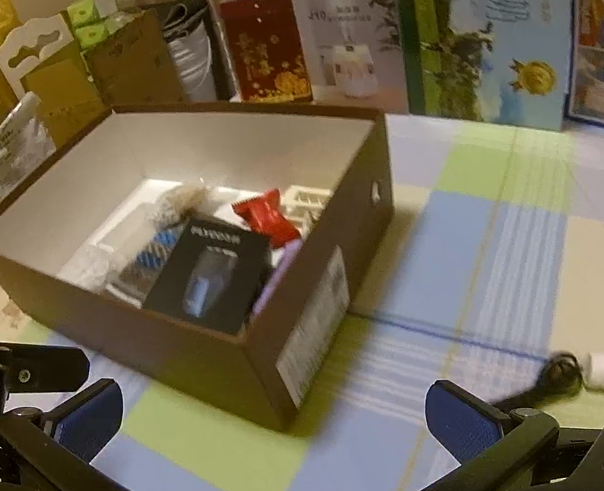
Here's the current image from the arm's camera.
**For this image, is the point at (78, 290) less than 50 centimeters away from the camera? Write 1 for yes and 0 for no.**
1

**When you look at this photo, can you tell me which of the two, the point at (509, 226) or the point at (236, 410), is positioned farther away from the camera that took it?**
The point at (509, 226)

**What distance separates the point at (361, 60) from the camera? (Unit: cm) Round it.**
57 centimeters

**Range to the point at (53, 475)? (Unit: cm) Round it.**
6 centimeters

**What's the camera depth reading for the point at (408, 387)? (Unit: cm) Round it.**
33 centimeters

**From the camera's point of view, is the point at (407, 457) more than 20 centimeters away? Write 1 for yes and 0 for no.**
1

**How much distance lies between the point at (509, 226) and the point at (236, 410), point to point? (Unit: cm) Round it.**
30 centimeters

